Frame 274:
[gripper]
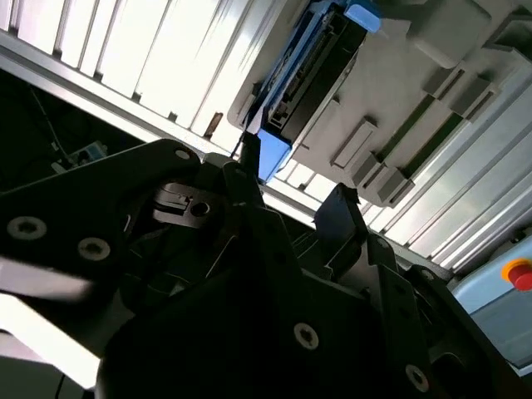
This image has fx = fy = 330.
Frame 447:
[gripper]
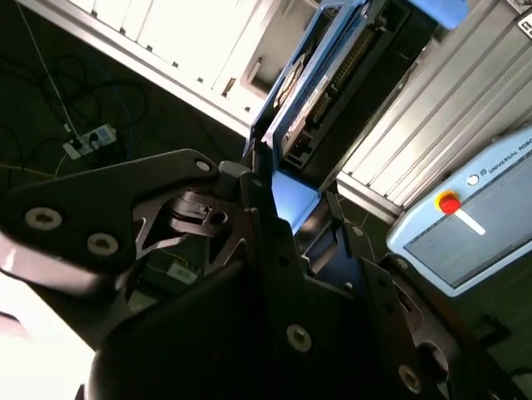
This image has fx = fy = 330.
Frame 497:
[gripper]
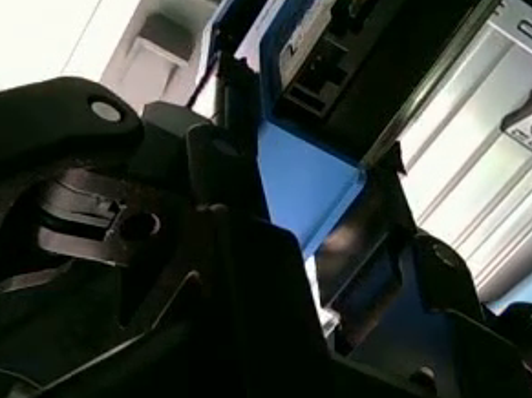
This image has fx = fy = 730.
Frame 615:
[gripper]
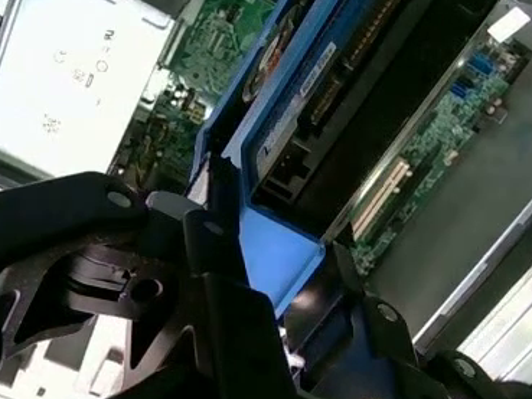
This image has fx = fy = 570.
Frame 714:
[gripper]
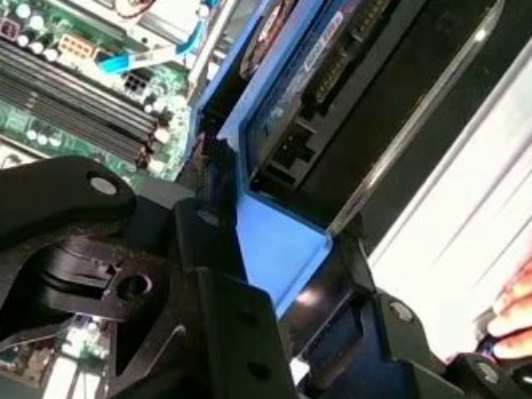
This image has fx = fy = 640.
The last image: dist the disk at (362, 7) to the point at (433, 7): 1.4 centimetres
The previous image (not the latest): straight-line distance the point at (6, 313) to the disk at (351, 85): 9.0 centimetres
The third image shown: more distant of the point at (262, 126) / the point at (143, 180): The point at (262, 126)
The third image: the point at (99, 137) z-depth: 10.4 centimetres
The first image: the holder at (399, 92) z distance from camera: 31.2 centimetres
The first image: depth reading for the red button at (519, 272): 36.7 centimetres
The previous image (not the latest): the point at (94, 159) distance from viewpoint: 33.7 centimetres
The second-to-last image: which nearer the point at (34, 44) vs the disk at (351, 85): The disk at (351, 85)
